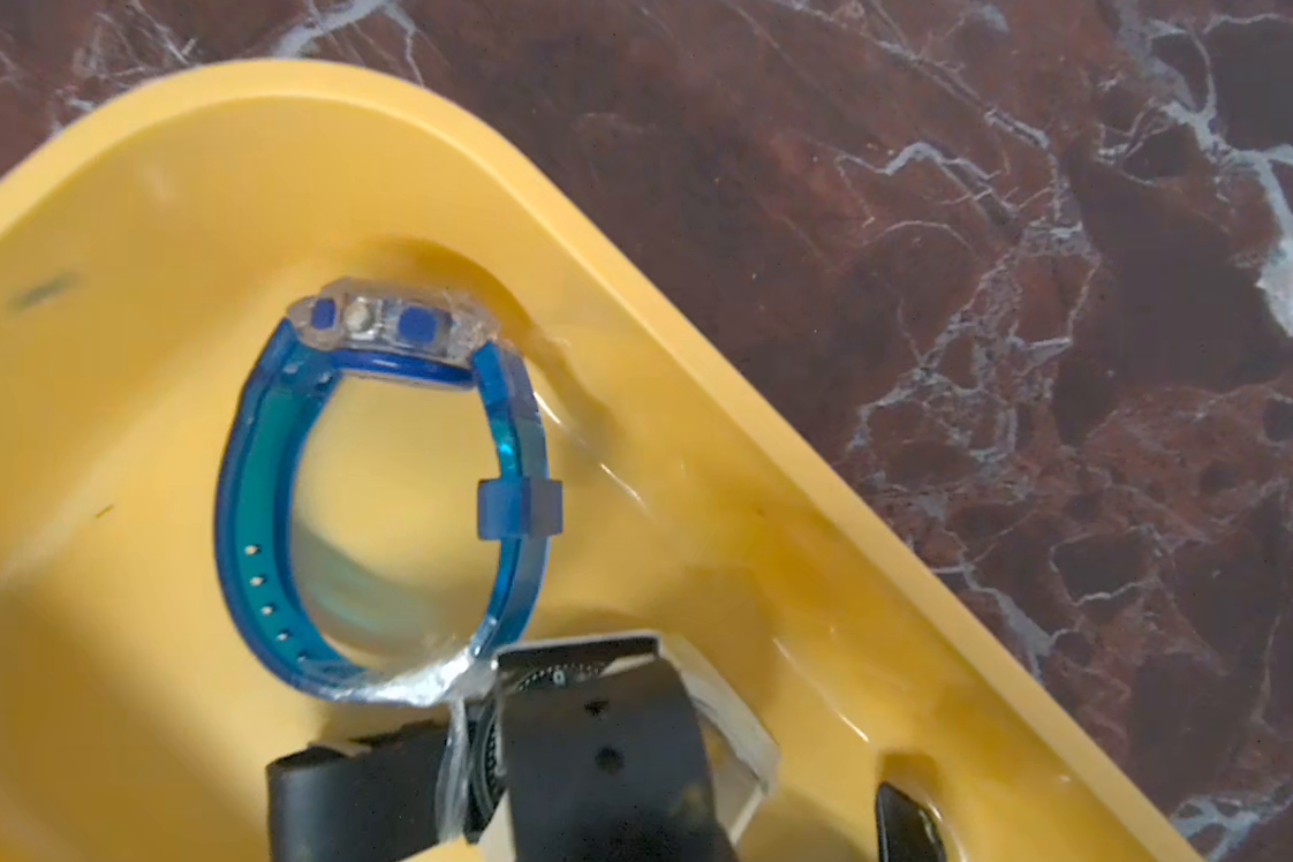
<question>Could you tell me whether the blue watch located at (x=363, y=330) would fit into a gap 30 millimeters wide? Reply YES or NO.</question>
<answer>NO</answer>
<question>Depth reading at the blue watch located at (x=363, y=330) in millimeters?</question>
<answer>142 millimeters</answer>
